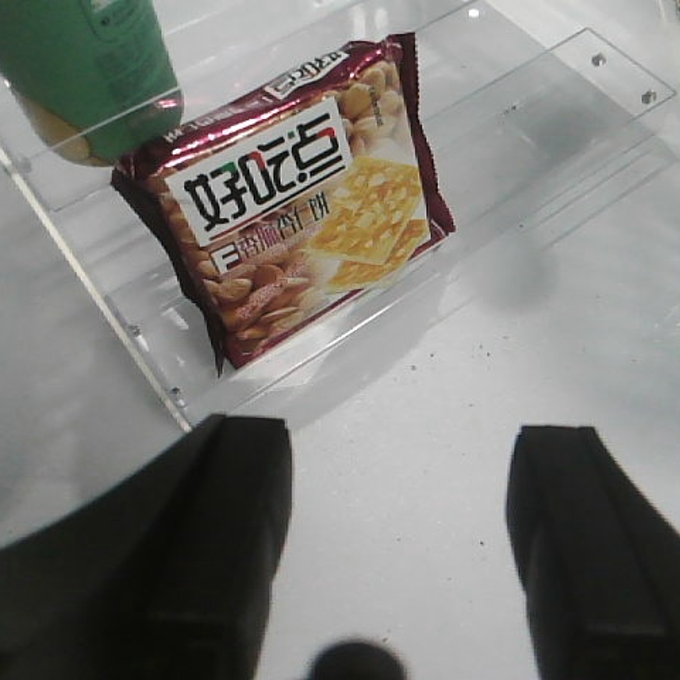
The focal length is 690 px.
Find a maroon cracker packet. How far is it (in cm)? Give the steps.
Position in the image: (288, 201)
Edge pixels: (173, 266), (421, 126)
Apparent span = sqrt((421 - 173)**2 + (266 - 126)**2) = 285 px
True span ~ 13.5 cm
Distance from the camera = focal length * true span / apparent span = 690 * 13.5 / 285 = 32.7 cm
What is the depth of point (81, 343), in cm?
37.7
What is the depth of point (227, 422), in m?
0.11
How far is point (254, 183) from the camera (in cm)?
29.4
